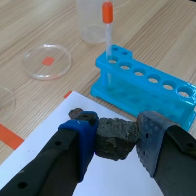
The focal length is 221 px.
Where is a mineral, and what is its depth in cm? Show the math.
Pixel: (112, 136)
Edges: (95, 135), (136, 142)
Apparent size = sqrt((136 - 95)^2 + (142 - 135)^2) = 42 px
Real size ≈ 2.5 cm
Depth = focal length * real size / apparent size = 221 * 2.5 / 42 = 13.2 cm
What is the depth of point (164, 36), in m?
0.464
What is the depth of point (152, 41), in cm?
45.4
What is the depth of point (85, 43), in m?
0.450
